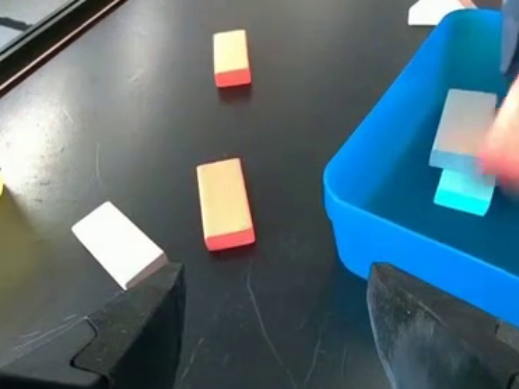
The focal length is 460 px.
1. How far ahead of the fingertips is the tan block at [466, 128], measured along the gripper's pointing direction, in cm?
The tan block at [466, 128] is 16.7 centimetres ahead.
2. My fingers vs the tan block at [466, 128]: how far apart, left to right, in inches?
4.8 inches right, more or less.
